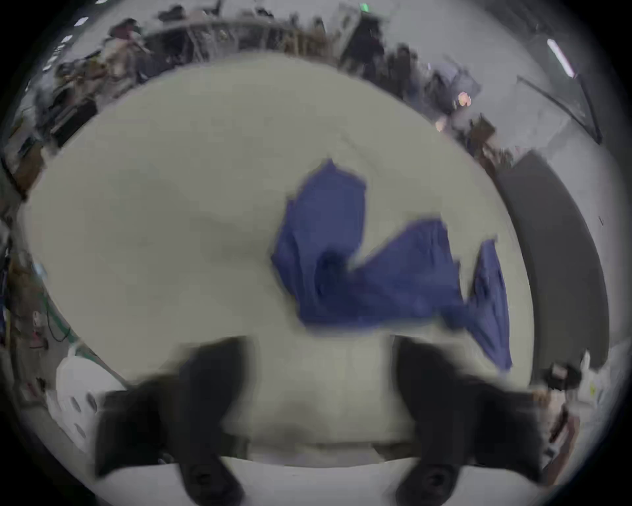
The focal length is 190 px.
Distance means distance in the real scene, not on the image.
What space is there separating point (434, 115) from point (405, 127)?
5.268 metres

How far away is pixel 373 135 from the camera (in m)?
0.423

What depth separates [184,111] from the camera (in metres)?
0.275

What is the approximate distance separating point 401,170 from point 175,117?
0.540 meters

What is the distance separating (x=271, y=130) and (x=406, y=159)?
13.73 inches

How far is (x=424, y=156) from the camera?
494 millimetres

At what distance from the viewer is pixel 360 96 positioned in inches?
23.07

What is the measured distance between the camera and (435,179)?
0.448 metres

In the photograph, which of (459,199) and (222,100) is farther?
(459,199)

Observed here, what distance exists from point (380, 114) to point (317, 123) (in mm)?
359

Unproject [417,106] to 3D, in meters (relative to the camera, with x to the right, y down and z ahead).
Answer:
(2.453, -3.540, 3.165)

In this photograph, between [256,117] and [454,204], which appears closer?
[256,117]

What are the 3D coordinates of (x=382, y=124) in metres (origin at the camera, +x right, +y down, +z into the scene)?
(0.216, -0.422, 0.492)

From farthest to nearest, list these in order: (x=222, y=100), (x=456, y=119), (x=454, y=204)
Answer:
1. (x=456, y=119)
2. (x=454, y=204)
3. (x=222, y=100)

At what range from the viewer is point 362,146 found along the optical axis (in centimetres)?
37.7

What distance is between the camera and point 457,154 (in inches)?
28.85

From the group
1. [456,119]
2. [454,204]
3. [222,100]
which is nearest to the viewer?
[222,100]

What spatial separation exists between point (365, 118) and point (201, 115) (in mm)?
456

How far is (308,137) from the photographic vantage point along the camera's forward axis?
1.110 ft

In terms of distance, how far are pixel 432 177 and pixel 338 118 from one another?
12.10 inches

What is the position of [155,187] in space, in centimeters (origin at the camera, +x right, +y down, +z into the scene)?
(-26.1, -10.7, 21.9)

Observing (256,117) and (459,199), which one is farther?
(459,199)

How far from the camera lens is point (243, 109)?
0.322 metres
